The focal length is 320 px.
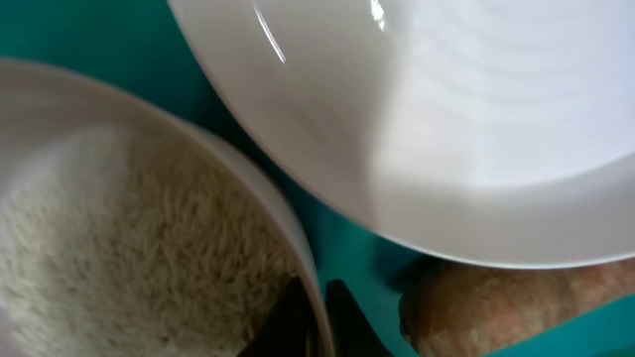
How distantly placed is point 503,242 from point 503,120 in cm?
3.4

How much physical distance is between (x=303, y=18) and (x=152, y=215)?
0.225 feet

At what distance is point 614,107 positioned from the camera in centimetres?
8.9

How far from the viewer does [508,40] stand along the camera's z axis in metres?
0.08

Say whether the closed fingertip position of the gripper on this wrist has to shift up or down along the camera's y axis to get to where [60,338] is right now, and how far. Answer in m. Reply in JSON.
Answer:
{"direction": "down", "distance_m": 0.018}

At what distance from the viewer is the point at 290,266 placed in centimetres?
9.4

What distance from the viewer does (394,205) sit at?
83 mm

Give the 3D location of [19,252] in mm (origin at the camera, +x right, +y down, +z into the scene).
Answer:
(-91, 22, 97)

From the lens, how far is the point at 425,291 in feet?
0.30

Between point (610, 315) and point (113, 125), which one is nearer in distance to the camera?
point (113, 125)

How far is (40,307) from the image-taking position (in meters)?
0.10

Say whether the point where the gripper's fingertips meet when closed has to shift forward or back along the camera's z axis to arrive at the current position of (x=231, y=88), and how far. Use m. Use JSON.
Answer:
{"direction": "back", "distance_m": 0.026}

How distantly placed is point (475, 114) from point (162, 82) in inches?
3.44

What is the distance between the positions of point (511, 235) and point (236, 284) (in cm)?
7.9

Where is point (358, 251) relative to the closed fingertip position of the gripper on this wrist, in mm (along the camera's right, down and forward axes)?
(14, -11, 9)

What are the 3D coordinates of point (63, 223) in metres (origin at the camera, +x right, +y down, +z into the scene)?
(-0.076, 0.013, 0.095)

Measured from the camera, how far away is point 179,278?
9.7cm

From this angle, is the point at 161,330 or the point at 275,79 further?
the point at 161,330

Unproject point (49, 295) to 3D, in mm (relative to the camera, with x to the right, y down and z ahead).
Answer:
(-85, 36, 100)

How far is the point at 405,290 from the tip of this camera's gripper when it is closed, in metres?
0.03

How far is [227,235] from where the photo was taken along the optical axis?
0.306ft

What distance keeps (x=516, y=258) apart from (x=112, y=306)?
119 millimetres

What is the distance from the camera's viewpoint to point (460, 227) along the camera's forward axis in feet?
0.28
